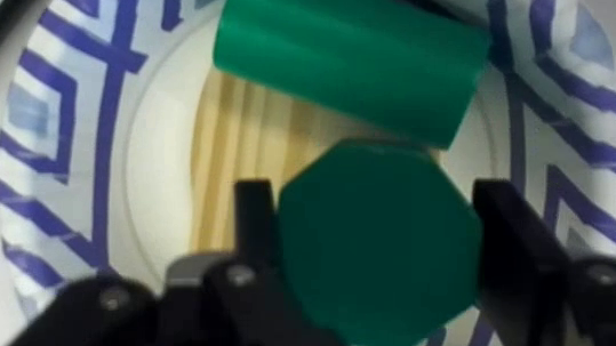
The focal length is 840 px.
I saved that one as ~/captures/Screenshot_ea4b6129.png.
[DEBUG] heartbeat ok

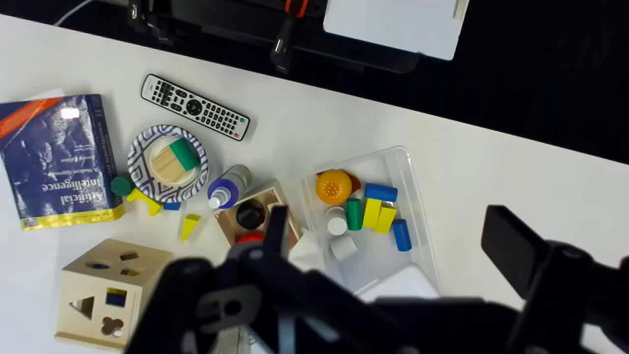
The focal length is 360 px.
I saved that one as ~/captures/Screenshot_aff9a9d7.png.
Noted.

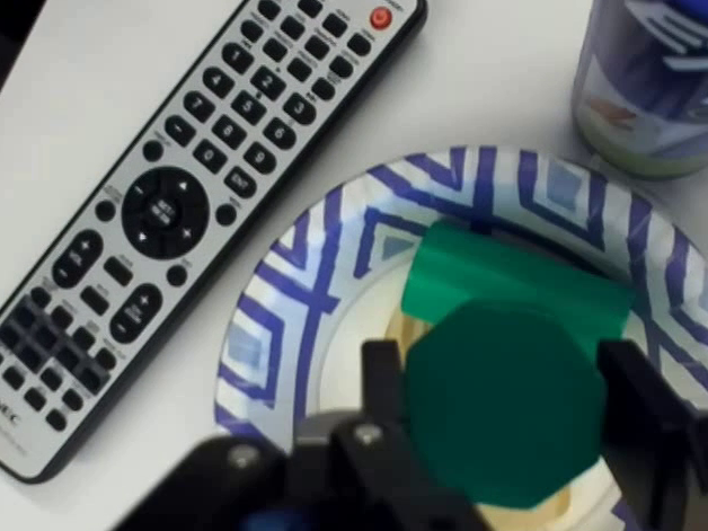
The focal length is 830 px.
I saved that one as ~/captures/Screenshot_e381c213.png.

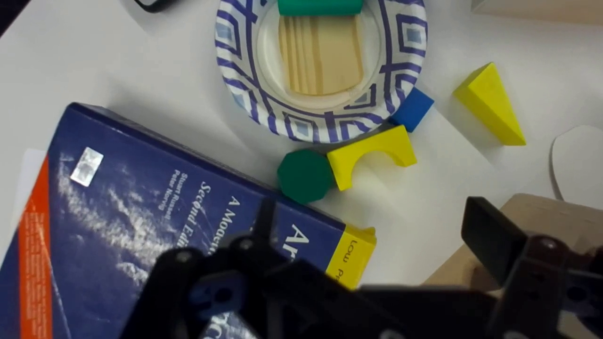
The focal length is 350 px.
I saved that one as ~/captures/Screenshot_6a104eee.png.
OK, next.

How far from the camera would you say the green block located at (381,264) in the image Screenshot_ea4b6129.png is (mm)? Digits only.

165

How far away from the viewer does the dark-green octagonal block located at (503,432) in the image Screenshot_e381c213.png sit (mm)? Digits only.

161

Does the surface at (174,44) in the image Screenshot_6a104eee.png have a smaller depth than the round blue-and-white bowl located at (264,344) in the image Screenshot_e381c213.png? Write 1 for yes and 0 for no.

0

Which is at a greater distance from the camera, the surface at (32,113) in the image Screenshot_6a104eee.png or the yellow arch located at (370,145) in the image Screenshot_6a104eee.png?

surface at (32,113) in the image Screenshot_6a104eee.png

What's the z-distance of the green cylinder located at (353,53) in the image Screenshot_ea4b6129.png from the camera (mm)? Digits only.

199

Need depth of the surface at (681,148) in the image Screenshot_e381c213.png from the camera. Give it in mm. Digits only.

215

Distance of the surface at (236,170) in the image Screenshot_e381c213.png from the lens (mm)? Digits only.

264

